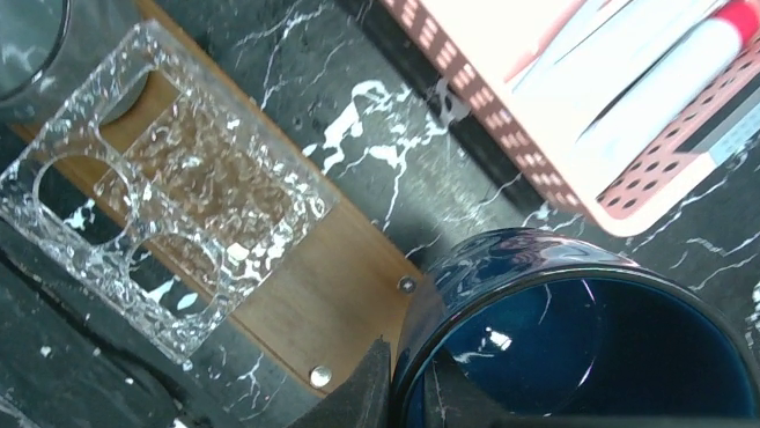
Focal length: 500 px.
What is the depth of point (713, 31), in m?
0.297
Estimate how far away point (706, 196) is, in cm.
34.6
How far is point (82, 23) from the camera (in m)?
0.189
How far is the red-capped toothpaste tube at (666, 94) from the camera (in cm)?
30.4
